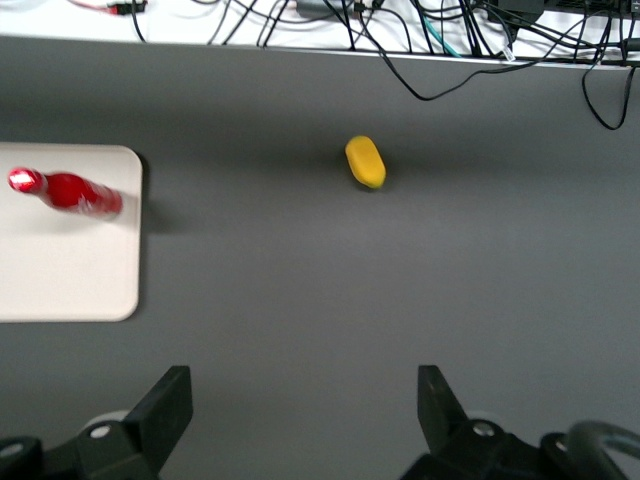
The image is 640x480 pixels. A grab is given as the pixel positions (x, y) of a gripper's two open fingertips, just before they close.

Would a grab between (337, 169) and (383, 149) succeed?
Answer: Yes

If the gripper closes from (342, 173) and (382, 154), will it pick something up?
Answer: Yes

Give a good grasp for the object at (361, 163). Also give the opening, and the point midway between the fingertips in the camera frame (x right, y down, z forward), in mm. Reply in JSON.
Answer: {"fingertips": [[348, 186], [380, 144]], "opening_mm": 87, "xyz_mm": [63, -119, 617]}

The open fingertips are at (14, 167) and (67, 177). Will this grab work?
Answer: Yes

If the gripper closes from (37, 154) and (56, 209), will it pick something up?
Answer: Yes

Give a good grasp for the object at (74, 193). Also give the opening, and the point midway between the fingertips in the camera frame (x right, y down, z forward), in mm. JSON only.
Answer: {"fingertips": [[29, 162], [46, 208]], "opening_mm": 58, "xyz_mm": [-334, -64, 444]}

